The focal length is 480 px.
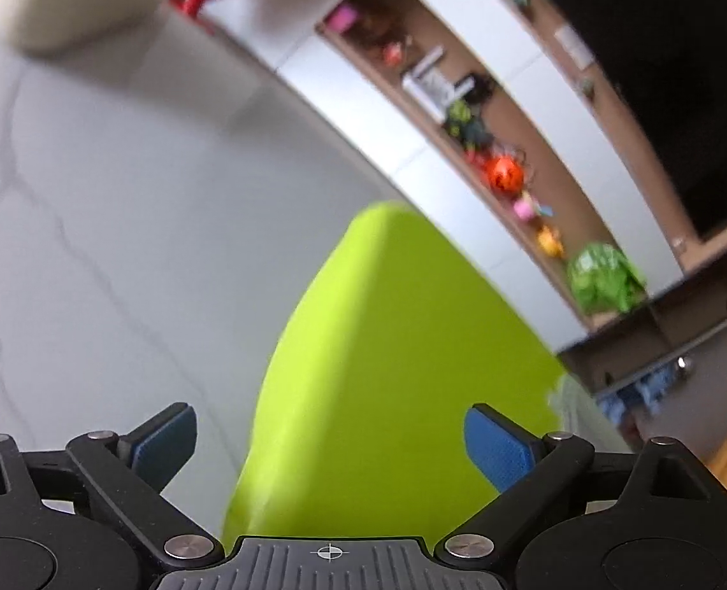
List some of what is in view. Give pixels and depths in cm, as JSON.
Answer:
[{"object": "white marble table", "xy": [9, 192], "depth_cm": 25.3}]

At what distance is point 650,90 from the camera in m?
1.406

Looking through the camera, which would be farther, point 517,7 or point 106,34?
point 517,7

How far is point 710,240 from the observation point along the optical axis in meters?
1.632

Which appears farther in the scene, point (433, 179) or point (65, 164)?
point (433, 179)

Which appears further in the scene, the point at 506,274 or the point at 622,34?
the point at 506,274

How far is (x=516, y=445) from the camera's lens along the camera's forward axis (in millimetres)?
110

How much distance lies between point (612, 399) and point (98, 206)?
255.7 centimetres

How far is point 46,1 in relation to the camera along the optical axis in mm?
244

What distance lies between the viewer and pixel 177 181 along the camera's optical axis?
378mm

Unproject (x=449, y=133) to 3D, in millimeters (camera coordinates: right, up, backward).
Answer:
(334, 613, -1723)

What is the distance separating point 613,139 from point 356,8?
1037 millimetres

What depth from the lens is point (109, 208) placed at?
312mm

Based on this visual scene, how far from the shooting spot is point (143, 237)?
0.322 metres

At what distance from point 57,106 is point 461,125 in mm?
1609

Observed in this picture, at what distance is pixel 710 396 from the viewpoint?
2.276m

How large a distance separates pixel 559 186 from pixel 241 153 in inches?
67.99

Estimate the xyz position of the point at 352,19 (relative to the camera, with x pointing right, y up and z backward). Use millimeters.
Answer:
(-25, 949, -1440)
